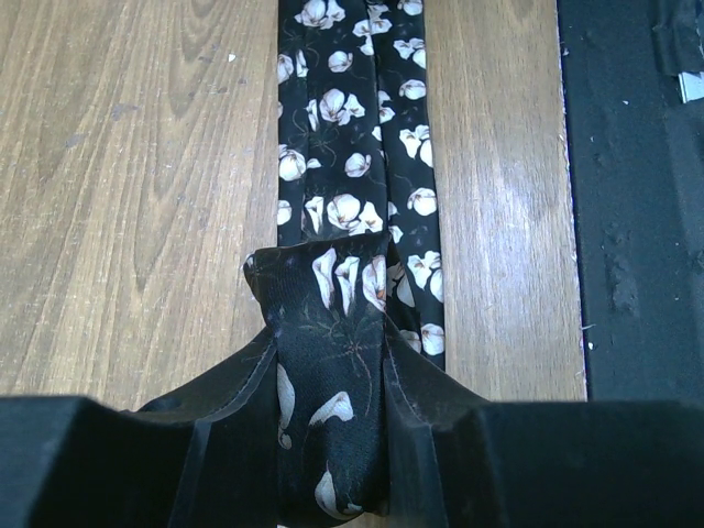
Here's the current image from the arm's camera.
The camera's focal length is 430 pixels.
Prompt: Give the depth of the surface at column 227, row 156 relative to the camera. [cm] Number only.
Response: 20.5

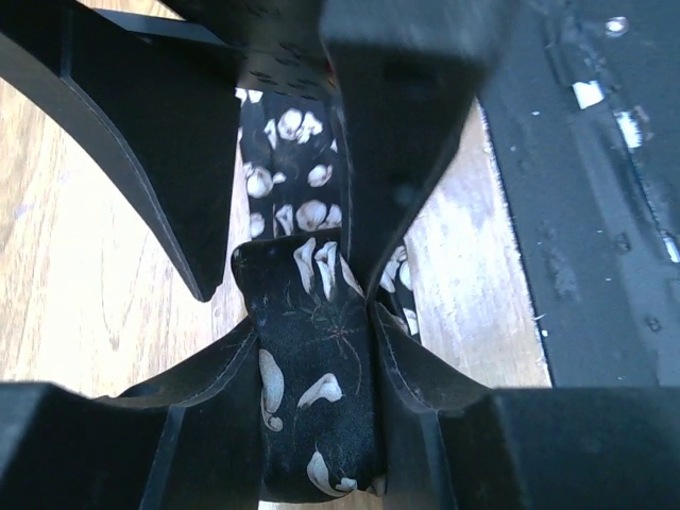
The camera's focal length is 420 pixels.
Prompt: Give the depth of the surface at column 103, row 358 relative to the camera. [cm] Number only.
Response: 18.4

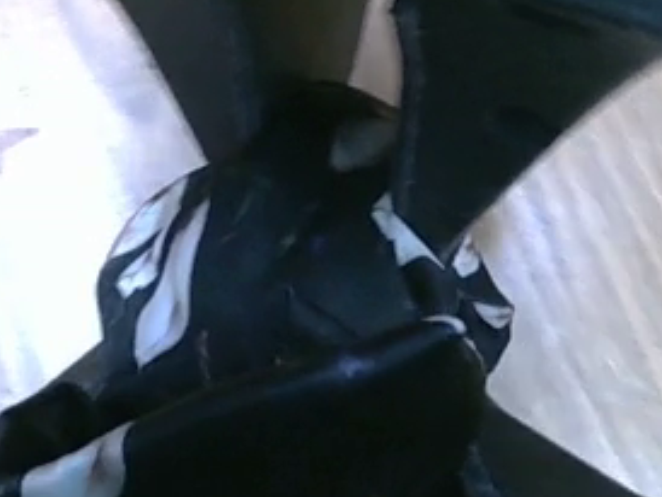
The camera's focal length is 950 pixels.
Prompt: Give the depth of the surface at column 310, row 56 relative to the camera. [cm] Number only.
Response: 13.4

